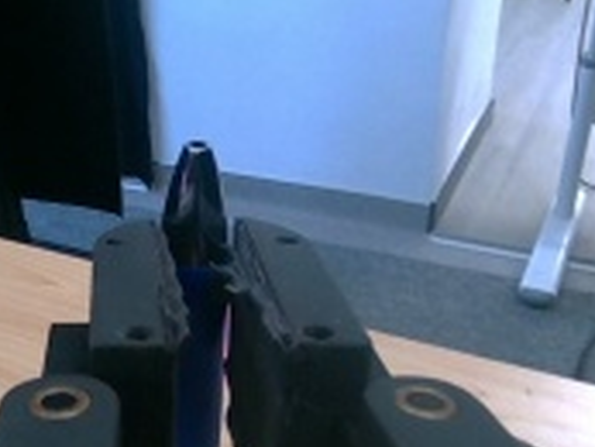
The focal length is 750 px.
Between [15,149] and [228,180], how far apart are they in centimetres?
58.3

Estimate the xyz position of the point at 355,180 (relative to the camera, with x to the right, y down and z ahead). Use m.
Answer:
(0.130, -0.102, 1.864)

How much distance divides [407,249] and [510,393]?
1.34m

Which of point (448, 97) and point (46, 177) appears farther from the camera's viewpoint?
point (448, 97)

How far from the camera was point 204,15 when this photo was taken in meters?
1.79

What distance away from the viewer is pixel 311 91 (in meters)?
1.79

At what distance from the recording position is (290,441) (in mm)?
78

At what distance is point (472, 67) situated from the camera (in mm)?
2007

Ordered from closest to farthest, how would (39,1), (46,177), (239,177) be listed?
(39,1) < (46,177) < (239,177)

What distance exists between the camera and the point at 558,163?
2.17 meters

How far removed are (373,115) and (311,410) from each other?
173.2 centimetres

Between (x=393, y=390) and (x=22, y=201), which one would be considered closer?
(x=393, y=390)

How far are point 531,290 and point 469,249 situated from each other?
22.1 cm

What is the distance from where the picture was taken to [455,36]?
5.657ft

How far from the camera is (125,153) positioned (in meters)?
1.86

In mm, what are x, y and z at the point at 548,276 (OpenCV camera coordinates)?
(477, 106, 1599)

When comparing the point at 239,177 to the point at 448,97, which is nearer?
the point at 448,97

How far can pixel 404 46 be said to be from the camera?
1.69 m

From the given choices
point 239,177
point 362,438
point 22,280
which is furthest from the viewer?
point 239,177

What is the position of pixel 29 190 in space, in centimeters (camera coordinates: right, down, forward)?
(-61.2, -7.7, 164.0)

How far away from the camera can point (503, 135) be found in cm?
234.2

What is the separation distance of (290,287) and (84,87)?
1.54 m

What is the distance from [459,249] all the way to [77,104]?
899 millimetres
